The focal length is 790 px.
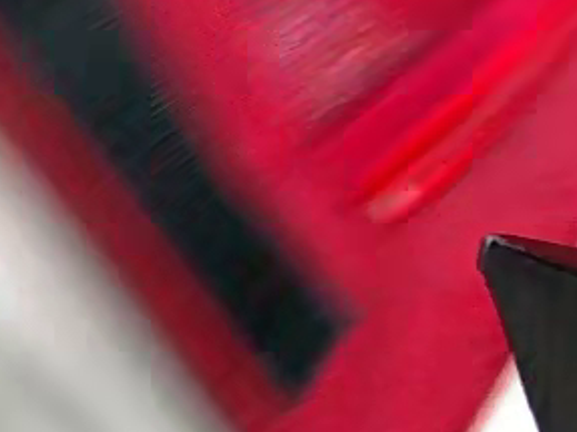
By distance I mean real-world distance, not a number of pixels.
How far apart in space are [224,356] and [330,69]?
0.051 metres

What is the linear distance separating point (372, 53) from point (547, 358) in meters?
0.066

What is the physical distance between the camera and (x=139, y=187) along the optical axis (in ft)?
0.363

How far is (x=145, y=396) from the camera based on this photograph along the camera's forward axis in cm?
11.2

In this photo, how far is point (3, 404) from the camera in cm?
10.1

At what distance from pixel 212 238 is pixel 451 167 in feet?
0.165

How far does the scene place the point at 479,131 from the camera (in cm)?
15.3

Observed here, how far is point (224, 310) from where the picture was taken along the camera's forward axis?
11.5 cm

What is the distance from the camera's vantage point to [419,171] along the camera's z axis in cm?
13.9

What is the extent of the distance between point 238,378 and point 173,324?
12 millimetres

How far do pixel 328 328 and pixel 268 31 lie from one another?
0.048m

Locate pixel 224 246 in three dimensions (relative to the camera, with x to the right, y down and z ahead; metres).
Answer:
(-0.010, 0.004, 0.116)

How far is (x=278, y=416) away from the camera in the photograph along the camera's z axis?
0.383 feet

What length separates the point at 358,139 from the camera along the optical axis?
13.4 cm

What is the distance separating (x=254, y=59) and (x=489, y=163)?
0.170ft

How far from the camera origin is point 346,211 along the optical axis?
128mm

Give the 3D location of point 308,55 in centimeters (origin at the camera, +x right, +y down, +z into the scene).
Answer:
(0.3, -2.7, 13.2)

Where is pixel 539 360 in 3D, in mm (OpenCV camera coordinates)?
(28, 16, 96)
